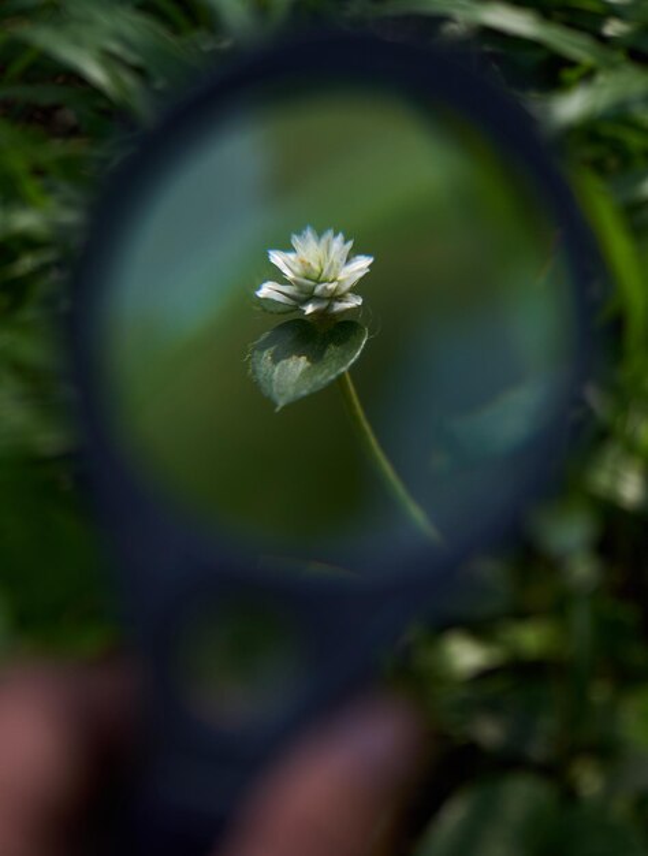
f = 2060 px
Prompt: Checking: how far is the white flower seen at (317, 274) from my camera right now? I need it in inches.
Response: 13.7 in.

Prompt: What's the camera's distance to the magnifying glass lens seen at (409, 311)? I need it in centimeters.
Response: 37.1 cm.

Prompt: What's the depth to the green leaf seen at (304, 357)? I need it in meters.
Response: 0.340 m.

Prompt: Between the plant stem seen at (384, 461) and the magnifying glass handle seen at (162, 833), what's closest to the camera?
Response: The magnifying glass handle.

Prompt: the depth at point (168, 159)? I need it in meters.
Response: 0.325 m.

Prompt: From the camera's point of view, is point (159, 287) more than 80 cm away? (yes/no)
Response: No.

